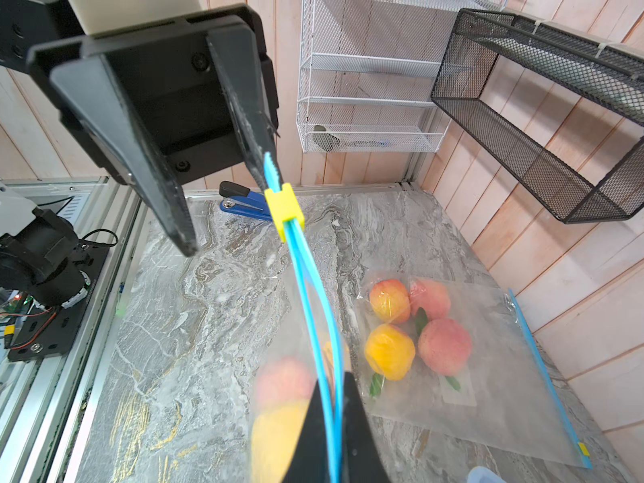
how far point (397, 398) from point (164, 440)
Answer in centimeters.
31.8 cm
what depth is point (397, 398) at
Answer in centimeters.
40.3 cm
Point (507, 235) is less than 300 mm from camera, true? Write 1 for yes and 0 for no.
0
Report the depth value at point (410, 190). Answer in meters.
0.777 m
